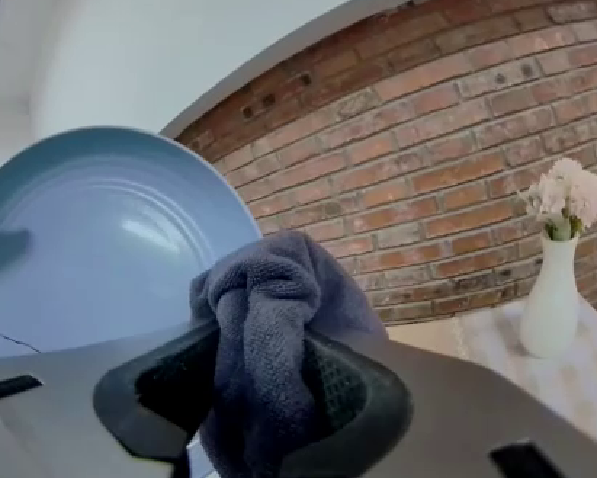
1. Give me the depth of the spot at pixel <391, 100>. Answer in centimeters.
49.0 centimeters
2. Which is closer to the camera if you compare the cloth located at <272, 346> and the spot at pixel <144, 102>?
the cloth located at <272, 346>
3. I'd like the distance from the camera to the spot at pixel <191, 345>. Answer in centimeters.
7.4 centimeters
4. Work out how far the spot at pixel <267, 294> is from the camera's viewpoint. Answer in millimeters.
95 millimeters
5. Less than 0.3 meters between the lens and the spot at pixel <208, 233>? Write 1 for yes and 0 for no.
1
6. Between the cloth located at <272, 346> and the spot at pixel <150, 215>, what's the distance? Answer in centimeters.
12.5 centimeters
